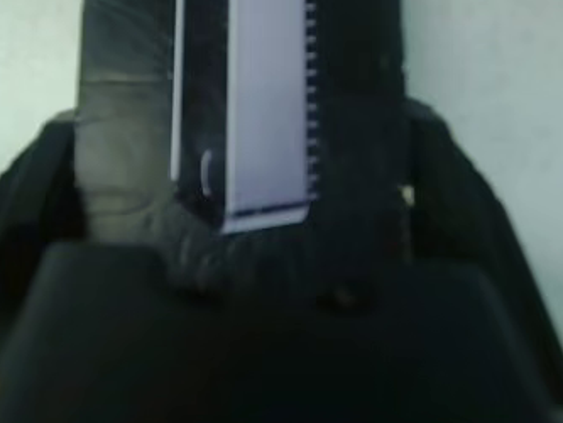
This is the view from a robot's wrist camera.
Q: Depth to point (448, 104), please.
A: 9.7 cm or so.
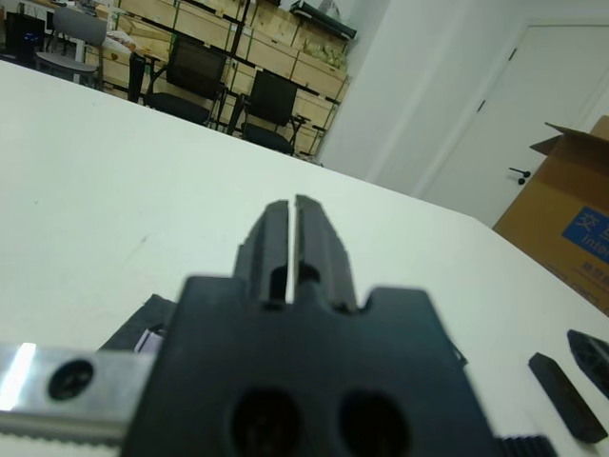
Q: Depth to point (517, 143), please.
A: 225.1 cm or so.
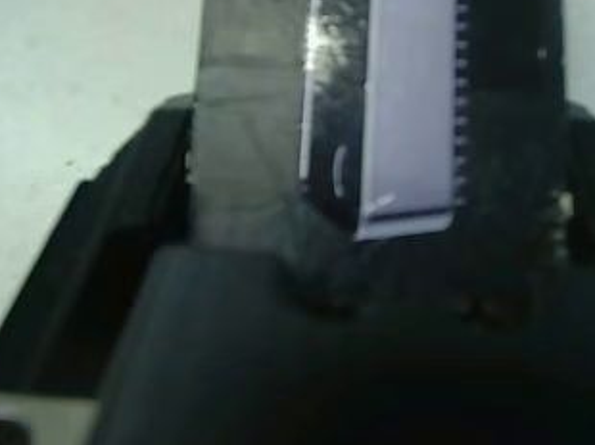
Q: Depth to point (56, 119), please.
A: 10.7 cm or so.
